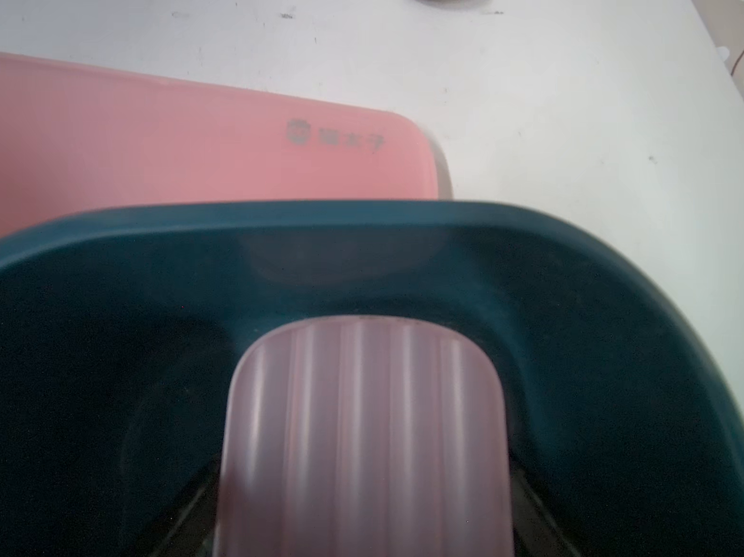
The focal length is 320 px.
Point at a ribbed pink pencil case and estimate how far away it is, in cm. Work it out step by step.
Position in the image: (365, 435)
Edge pixels: (223, 443), (507, 443)
Size in the image = 507 - 223 = 284 px
Real size ≈ 6.5 cm
Depth = focal length · real size / size in the image = 320 · 6.5 / 284 = 7.3 cm
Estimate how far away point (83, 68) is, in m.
0.138
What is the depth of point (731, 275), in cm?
15.8
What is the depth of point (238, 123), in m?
0.142
